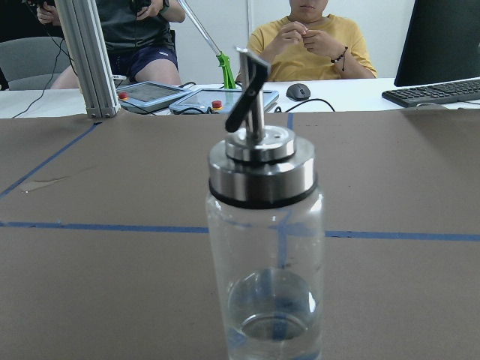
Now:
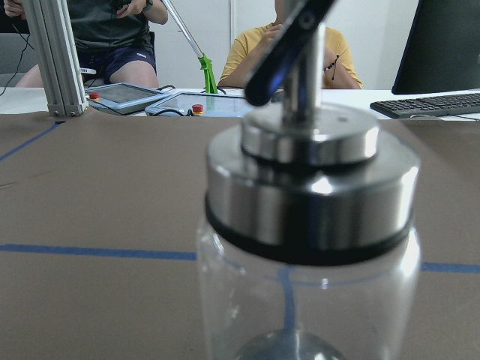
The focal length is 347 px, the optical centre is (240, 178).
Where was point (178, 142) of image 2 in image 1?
[199, 137]
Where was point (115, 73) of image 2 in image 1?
[139, 72]
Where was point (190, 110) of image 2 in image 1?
[209, 107]
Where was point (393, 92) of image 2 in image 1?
[395, 84]
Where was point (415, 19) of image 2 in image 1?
[412, 16]
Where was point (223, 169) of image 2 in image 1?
[216, 165]
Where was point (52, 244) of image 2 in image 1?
[103, 223]
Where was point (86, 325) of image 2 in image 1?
[135, 279]
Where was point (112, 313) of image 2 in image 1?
[152, 270]
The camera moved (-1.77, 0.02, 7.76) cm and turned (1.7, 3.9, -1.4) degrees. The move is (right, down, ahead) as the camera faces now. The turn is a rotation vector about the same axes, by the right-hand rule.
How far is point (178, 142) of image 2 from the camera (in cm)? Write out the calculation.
Same point in image 1: (199, 137)
Lens distortion: small
With the camera's turn undone = (199, 137) rotated by (-1.7, -3.9, 1.4) degrees = (176, 146)
Parallax in y = 146 − 142 = 4 px, too small to triangulate
Depth by eye ≈ 54.5 cm
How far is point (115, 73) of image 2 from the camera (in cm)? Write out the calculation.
Same point in image 1: (139, 72)
Lens distortion: small
With the camera's turn undone = (139, 72) rotated by (-1.7, -3.9, 1.4) degrees = (116, 78)
Parallax in y = 78 − 73 = 5 px, too small to triangulate
Depth by eye ≈ 148.9 cm
